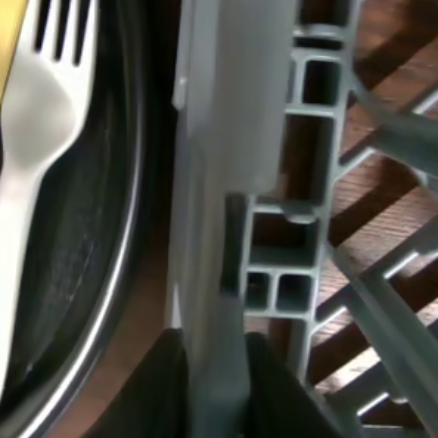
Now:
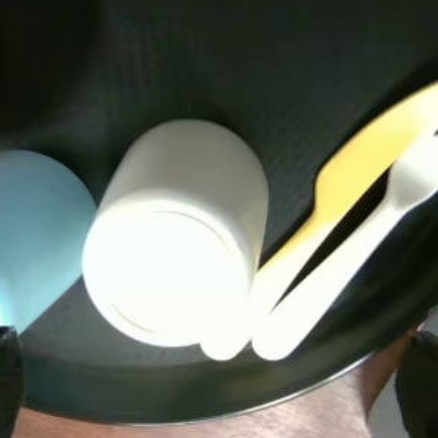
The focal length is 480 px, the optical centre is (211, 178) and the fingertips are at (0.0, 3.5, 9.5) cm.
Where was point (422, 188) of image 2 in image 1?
[50, 133]
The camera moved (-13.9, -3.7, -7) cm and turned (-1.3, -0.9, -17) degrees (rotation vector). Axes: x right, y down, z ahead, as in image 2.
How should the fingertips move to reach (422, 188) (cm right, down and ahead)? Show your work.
Same point in image 1: (50, 133)
Lens distortion: small
With the camera's turn undone = (50, 133) rotated by (1.3, 0.9, 17) degrees = (79, 78)
Shift in x = 79 - 422 = -343 px
Pixels from centre = 79 - 211 = -132 px
Depth = (focal length * move right - pixels from centre * move ahead) / shift = (480 * (-13.9) - (-132) * (-7)) / (-343) = (-6672 - 924) / (-343) = -7596 / (-343) = 22.1 cm
Right of the camera = (x - centre x) * depth / focal length = (422 - 211) * 22.1 / 480 = 9.7 cm
Down from the camera = (y - centre y) * depth / focal length = (188 - 178) * 22.1 / 480 = 0.5 cm
From the fingertips = (right, down, depth) - fingertips = (9.7, 0.5, 22.1) - (0.0, 3.5, 9.5) = (9.7, -3.0, 12.6) cm
If I closed now, would that point be between the fingertips? no
